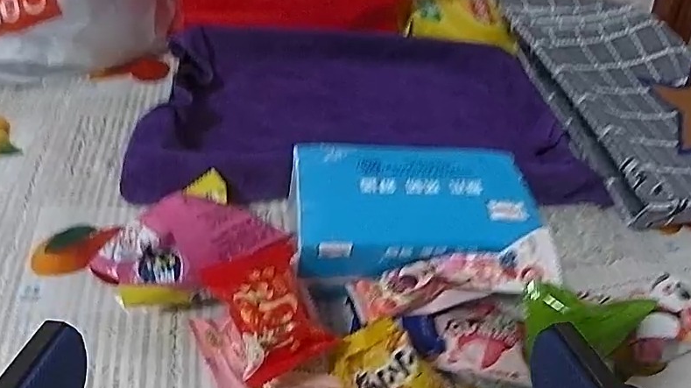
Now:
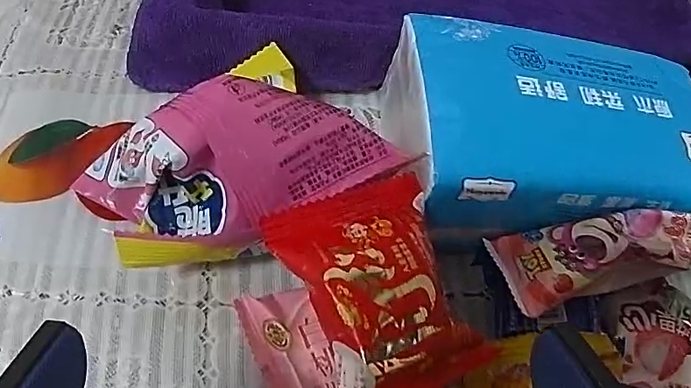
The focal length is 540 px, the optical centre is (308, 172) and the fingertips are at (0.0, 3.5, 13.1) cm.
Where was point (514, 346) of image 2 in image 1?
[357, 338]
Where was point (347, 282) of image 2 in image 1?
[246, 300]
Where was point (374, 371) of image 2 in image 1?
[263, 351]
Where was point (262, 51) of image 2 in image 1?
[205, 175]
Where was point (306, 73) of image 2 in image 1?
[237, 188]
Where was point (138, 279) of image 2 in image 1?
[133, 317]
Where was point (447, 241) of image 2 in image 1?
[327, 287]
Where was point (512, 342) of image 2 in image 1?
[355, 336]
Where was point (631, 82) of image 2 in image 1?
[451, 173]
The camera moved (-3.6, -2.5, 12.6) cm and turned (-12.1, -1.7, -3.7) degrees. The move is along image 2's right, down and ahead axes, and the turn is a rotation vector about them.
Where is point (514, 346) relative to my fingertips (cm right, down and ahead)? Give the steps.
In image 1: (357, 338)
Lens distortion: too large to triangulate
Depth by eye ≈ 15.6 cm
Right of the camera ≈ 6.5 cm
Down from the camera ≈ 5.5 cm
From the fingertips = (right, down, depth) - fingertips = (6.5, 5.5, 15.6) - (0.0, 3.5, 13.1) = (6.5, 2.0, 2.5) cm
Between the fingers? no
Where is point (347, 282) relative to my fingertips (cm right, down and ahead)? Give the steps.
In image 1: (246, 300)
Lens distortion: small
With the camera's turn undone = (246, 300) rotated by (12.1, 1.7, 3.7) degrees = (259, 180)
Disparity in y = 180 - 282 = -102 px
Pixels from centre = 180 - 172 = 8 px
Depth = (focal length · move down - pixels from centre · move ahead) / disparity = (540 · (-2.5) - 8 · 12.6) / (-102) = (-1350 - 100.8) / (-102) = -1450.8 / (-102) = 14.2 cm
Right of the camera = (x - centre x) · depth / focal length = (347 - 308) · 14.2 / 540 = 1.0 cm
Down from the camera = (y - centre y) · depth / focal length = (282 - 172) · 14.2 / 540 = 2.9 cm
From the fingertips = (right, down, depth) - fingertips = (1.0, 2.9, 14.2) - (0.0, 3.5, 13.1) = (1.0, -0.6, 1.1) cm
Between the fingers? maybe
